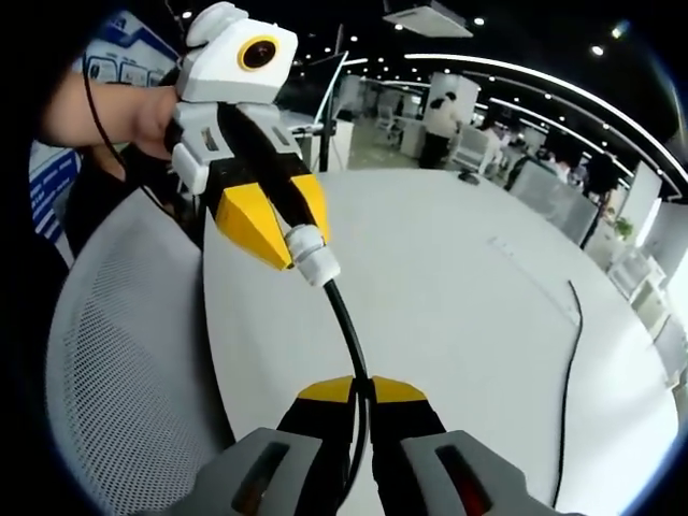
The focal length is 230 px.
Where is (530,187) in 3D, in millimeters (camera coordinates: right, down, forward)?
(865, -393, 818)

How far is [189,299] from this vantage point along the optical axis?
25.9 centimetres

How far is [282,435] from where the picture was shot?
0.168 feet

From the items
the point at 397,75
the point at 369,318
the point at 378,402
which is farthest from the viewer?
the point at 397,75

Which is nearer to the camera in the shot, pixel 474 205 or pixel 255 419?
pixel 255 419

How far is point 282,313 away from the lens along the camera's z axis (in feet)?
0.881

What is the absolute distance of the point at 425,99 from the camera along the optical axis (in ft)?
14.411

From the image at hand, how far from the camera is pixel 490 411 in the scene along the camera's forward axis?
0.190 metres

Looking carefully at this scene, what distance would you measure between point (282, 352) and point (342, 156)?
6.661 feet

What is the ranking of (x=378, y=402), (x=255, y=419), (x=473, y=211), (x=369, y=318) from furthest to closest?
(x=473, y=211), (x=369, y=318), (x=255, y=419), (x=378, y=402)

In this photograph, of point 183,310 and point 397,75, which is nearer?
point 183,310

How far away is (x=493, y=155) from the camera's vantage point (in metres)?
2.510

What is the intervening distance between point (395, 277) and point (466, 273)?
141 millimetres

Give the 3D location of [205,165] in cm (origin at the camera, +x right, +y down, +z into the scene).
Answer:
(-7.6, -5.3, 9.0)

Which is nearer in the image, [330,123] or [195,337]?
[195,337]

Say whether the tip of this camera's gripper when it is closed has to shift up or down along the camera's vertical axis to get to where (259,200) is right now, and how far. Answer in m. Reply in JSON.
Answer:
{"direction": "up", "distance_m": 0.095}

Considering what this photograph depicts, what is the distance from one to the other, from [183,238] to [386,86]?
19.289 ft

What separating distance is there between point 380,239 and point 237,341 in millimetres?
294

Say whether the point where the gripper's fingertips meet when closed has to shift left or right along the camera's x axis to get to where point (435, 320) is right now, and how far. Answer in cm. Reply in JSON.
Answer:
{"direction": "right", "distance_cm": 10.6}

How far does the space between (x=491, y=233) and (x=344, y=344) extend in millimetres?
485

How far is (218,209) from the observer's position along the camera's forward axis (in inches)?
3.82

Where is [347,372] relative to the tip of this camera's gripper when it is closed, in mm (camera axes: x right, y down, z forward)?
(-11, 49, 98)

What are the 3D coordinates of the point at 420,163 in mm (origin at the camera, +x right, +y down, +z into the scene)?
(1137, -1773, 3490)

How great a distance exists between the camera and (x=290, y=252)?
11.1 cm

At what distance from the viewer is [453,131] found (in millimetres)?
2738

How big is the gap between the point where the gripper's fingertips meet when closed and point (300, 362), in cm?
12.3

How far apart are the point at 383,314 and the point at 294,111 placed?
0.766 meters
